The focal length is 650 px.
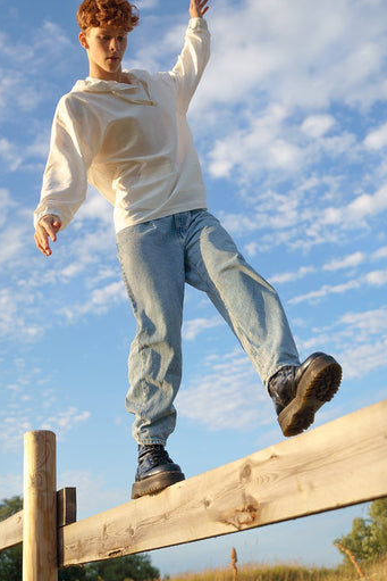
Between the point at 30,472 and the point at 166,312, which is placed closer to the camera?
the point at 166,312

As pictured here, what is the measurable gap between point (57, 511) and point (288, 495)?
6.48 feet

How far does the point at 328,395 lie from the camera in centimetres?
200

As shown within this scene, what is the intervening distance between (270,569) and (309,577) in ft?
2.61

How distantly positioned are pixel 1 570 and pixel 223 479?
13935 mm

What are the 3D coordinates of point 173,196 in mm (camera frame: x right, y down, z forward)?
(-89, -408, 2826)

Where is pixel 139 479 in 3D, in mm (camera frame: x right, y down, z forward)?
(-211, 729, 2519)

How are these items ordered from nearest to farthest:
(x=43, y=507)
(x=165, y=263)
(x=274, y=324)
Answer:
(x=274, y=324)
(x=165, y=263)
(x=43, y=507)

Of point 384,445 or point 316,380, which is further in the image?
point 316,380

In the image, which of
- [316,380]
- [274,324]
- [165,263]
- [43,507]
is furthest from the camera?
[43,507]

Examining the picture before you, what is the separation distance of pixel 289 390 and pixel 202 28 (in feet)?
7.02

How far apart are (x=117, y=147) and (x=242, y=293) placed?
1.03 metres

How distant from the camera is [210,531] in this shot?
1989mm

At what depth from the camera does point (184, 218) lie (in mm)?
2814

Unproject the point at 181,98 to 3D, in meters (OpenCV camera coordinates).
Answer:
(-0.06, -0.96, 3.28)

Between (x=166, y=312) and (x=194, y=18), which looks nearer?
(x=166, y=312)

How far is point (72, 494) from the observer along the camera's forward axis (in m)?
3.18

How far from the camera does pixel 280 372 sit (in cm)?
214

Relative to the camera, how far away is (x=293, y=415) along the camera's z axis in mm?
2020

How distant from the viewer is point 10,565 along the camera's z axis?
14.1 m

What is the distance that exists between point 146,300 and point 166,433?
0.54 metres

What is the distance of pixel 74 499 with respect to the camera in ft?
10.5

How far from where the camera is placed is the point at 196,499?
2076 millimetres
